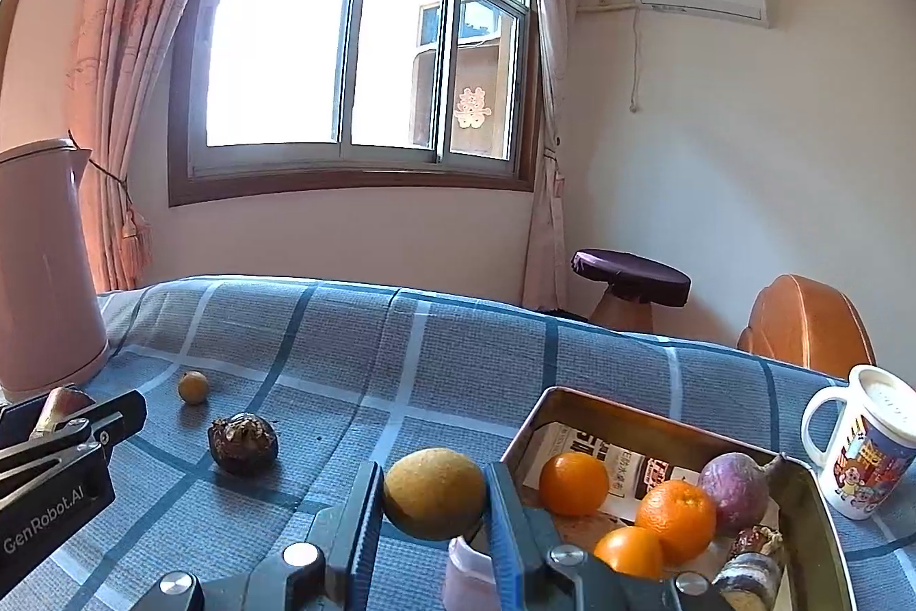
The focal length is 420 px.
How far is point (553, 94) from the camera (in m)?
1.81
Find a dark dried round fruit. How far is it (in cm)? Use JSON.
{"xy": [243, 443], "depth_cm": 22.6}
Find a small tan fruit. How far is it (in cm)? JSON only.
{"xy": [193, 384], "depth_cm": 28.7}
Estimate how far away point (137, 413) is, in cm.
14.7
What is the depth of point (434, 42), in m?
1.41
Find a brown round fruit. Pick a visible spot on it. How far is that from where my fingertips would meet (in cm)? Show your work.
Where the fingertips would meet: at (432, 481), depth ≈ 12.9 cm
Brown round fruit: at (433, 498), depth ≈ 10.2 cm
Ahead = object depth − fingertip depth = 10.2 − 12.9 = -2.7 cm
Right of the fingertips ≈ 0.0 cm
Down from the fingertips ≈ -0.3 cm
Total distance = √(ahead² + right² + down²) = √((-2.7)² + 0.0² + (-0.3)²) = 2.7 cm
